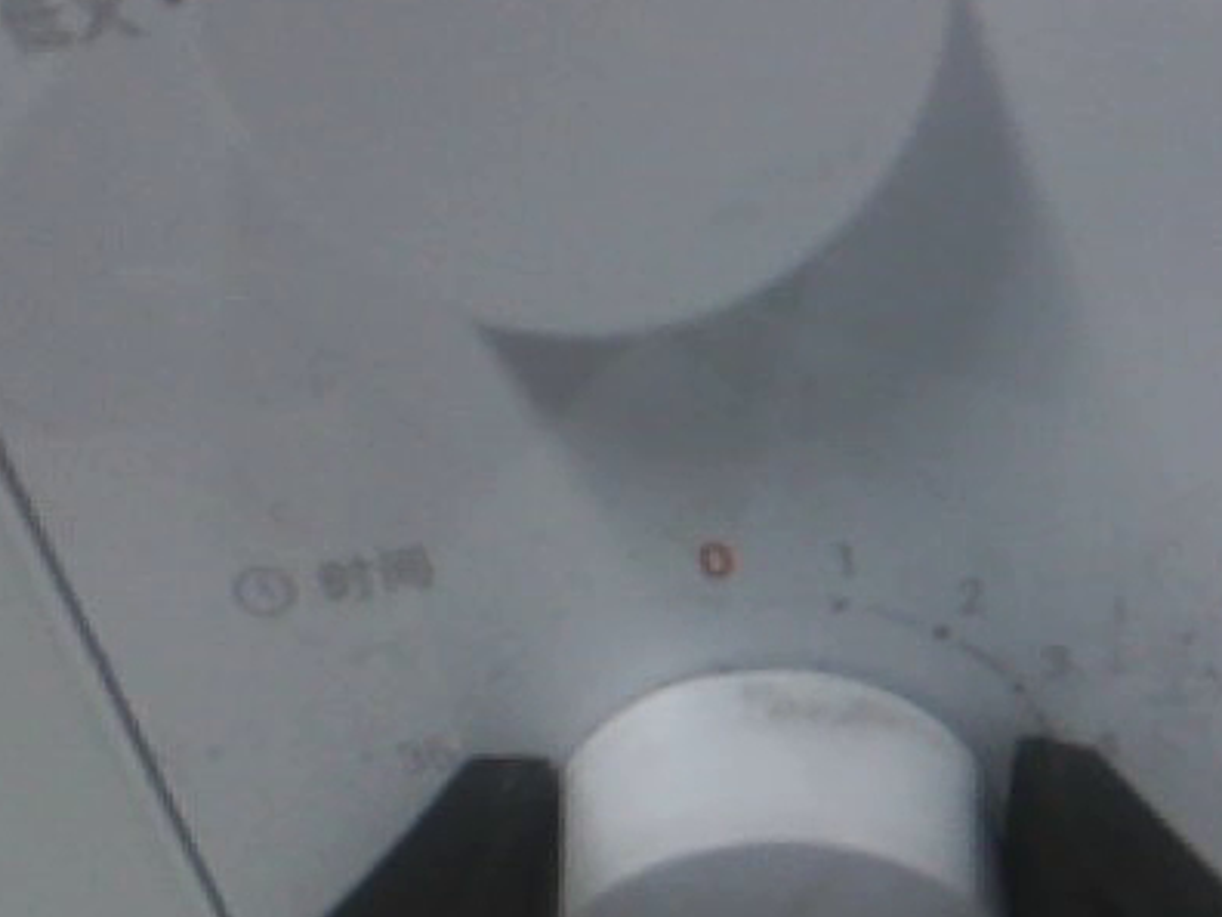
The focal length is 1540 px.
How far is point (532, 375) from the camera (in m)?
0.103
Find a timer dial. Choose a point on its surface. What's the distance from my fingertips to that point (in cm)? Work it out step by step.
Where the fingertips would meet: at (771, 865), depth ≈ 12.0 cm
Timer dial: at (569, 32), depth ≈ 7.5 cm
Ahead = object depth − fingertip depth = 7.5 − 12.0 = -4.5 cm
Right of the fingertips ≈ -1.0 cm
Down from the fingertips ≈ -5.2 cm
Distance = √(ahead² + right² + down²) = √((-4.5)² + (-1.0)² + (-5.2)²) = 6.9 cm
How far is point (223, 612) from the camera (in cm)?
11.1
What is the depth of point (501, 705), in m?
0.117
